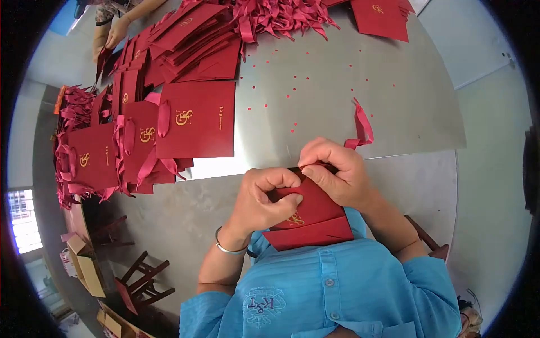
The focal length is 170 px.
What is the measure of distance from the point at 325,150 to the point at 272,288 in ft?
0.62

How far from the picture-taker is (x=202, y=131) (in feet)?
0.89

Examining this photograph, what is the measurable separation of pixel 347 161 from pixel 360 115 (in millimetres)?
137

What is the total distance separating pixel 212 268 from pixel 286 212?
0.641 ft

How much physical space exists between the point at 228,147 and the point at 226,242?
0.508ft

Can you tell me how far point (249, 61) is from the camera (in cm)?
28.8

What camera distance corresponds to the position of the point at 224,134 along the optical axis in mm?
282

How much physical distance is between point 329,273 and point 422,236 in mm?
1077

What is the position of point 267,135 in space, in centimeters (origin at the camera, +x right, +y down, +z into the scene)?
(-1.2, -5.9, 28.8)

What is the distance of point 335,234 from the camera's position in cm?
24.1

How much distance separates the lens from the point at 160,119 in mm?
238

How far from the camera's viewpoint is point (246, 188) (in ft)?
0.68

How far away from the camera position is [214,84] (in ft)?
0.89

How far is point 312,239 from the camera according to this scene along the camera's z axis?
25.8 centimetres

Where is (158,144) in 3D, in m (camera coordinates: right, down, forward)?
(-0.198, -0.046, 0.245)

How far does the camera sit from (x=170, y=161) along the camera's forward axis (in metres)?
0.27

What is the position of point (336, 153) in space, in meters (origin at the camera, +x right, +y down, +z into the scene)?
(0.072, -0.020, 0.190)
